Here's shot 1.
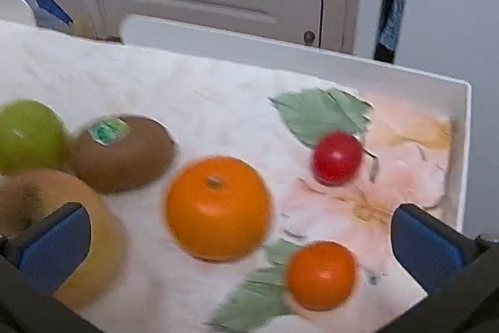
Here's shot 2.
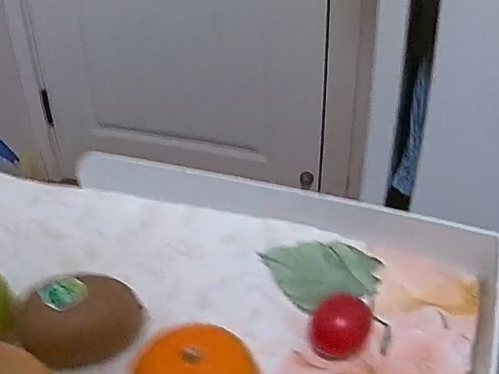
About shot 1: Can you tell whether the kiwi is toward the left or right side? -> Left
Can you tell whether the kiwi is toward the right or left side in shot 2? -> Left
